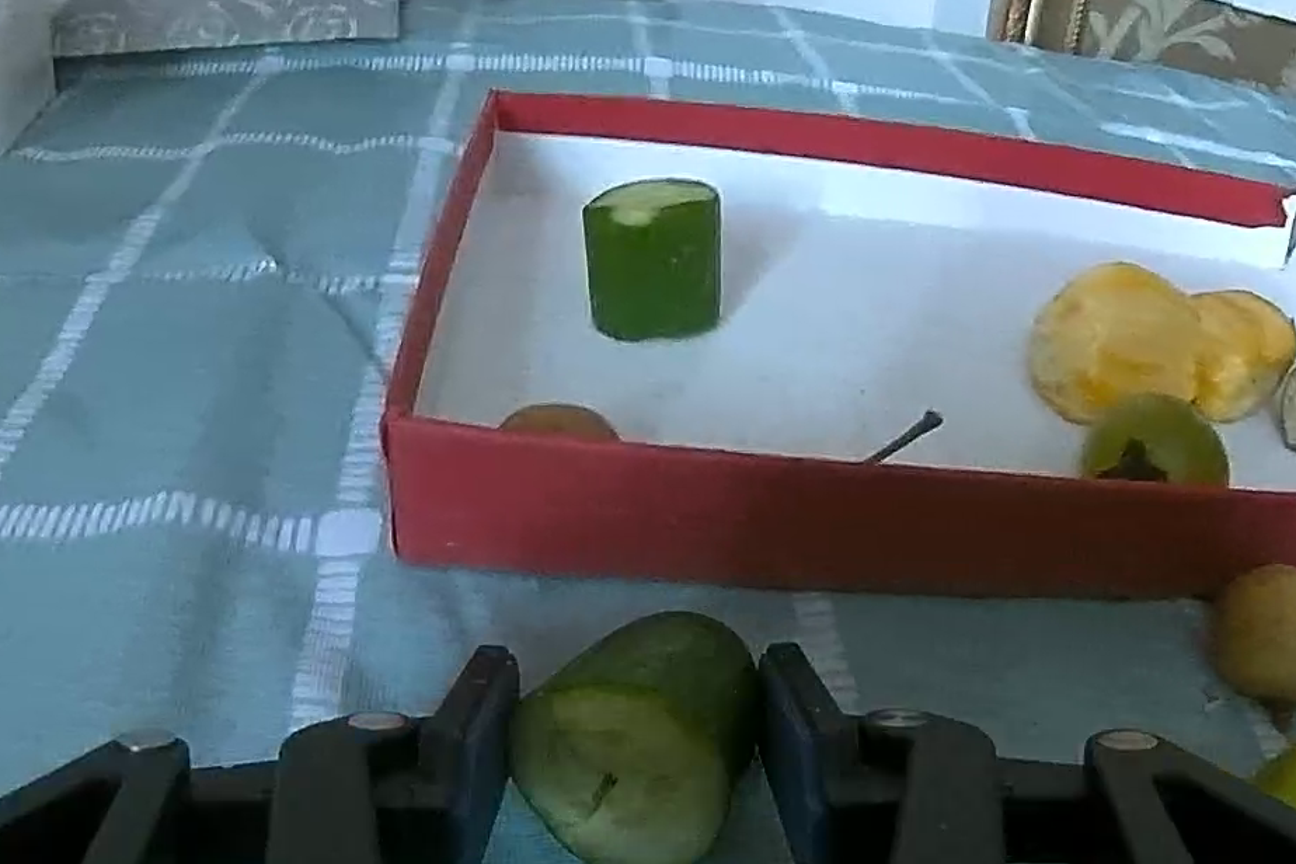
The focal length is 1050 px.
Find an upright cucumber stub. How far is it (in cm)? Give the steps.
Pixel: (655, 257)
Edge pixels: (652, 180), (652, 341)
Span in the image = 341 - 180 = 161 px
Real span: about 4.0 cm
Depth = focal length * real span / span in the image = 1050 * 4.0 / 161 = 26.1 cm
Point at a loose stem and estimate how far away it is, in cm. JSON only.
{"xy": [913, 434], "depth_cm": 24.0}
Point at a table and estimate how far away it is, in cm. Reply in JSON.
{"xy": [87, 469], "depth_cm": 20.6}
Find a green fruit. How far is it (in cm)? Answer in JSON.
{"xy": [1156, 443], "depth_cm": 20.0}
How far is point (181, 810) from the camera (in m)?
0.09
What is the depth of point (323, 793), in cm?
8.5
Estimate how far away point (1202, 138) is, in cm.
51.5
